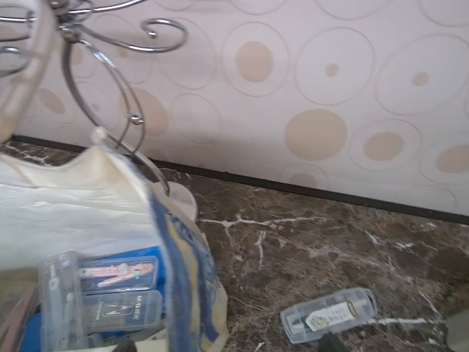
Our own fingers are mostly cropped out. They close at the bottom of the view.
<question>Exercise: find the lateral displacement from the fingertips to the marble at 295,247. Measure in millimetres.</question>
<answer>114 millimetres right</answer>
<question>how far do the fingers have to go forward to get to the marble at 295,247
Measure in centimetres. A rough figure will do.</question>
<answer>30 centimetres</answer>
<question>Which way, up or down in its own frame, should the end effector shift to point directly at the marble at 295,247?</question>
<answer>down</answer>
